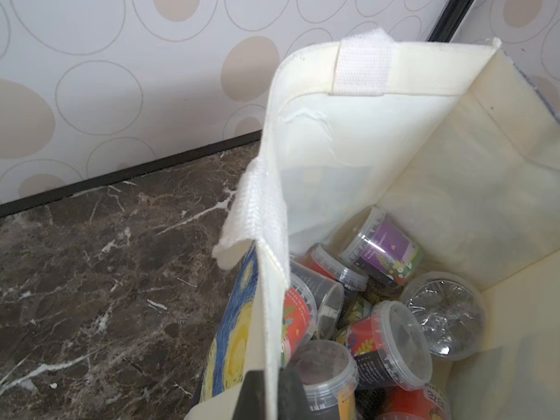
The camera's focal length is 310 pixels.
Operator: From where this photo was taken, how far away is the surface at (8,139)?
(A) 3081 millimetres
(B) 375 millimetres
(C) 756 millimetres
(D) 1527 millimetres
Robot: B
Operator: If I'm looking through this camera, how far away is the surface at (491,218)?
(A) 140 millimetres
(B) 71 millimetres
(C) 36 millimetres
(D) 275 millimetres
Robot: D
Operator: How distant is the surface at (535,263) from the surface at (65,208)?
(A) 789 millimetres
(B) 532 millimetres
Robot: B
